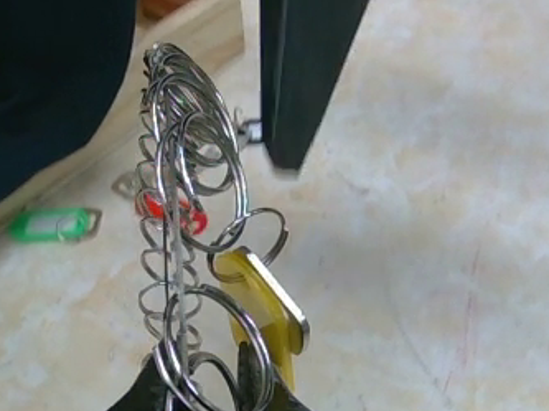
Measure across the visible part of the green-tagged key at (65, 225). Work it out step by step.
Actual size: about 5.4 cm
Opposite edges: (10, 225), (98, 225)
Size in the image = 98 - 10 = 88 px
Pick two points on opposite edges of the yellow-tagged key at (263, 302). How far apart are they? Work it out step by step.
Actual size: about 2.5 cm
Opposite edges: (230, 251), (297, 353)
Size in the image = sqrt((297 - 230)^2 + (353 - 251)^2) = 122 px
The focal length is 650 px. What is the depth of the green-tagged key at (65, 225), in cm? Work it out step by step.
Distance = focal length * actual size / size in the image = 650 * 5.4 / 88 = 39.9 cm
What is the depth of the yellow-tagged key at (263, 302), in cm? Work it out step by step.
Distance = focal length * actual size / size in the image = 650 * 2.5 / 122 = 13.3 cm
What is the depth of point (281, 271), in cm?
35.0
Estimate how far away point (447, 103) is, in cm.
41.6
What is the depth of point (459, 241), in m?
0.35
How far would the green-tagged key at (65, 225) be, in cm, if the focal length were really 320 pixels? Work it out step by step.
Distance = focal length * actual size / size in the image = 320 * 5.4 / 88 = 19.6 cm
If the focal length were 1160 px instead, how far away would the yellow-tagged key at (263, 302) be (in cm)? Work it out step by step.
Distance = focal length * actual size / size in the image = 1160 * 2.5 / 122 = 23.8 cm
